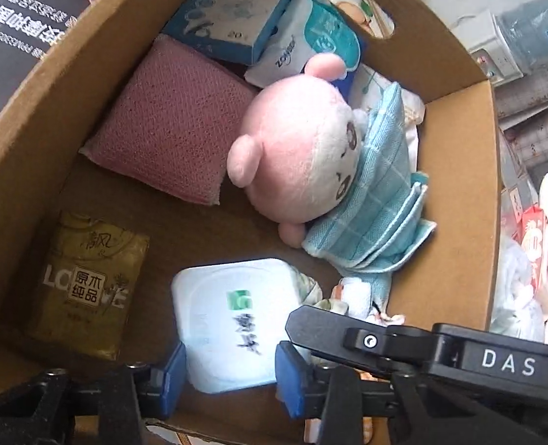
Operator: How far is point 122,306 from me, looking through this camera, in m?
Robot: roughly 0.179 metres
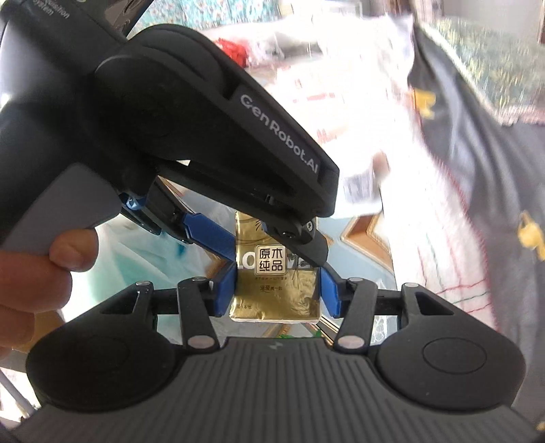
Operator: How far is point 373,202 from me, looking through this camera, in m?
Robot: roughly 0.191 metres
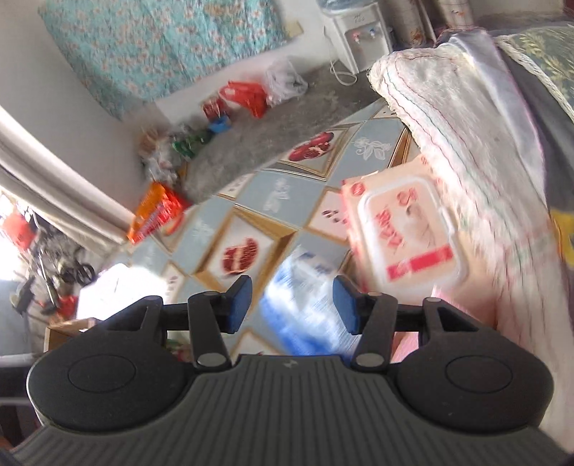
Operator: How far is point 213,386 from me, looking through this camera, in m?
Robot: roughly 0.048 metres
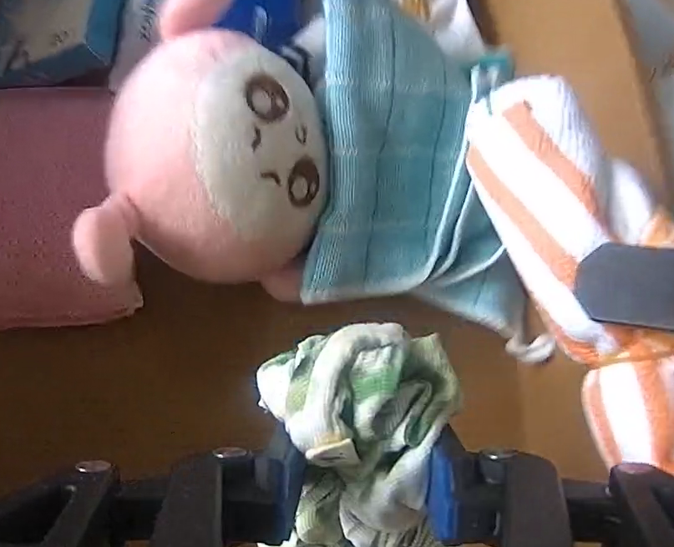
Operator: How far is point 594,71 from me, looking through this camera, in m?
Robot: roughly 0.229 metres
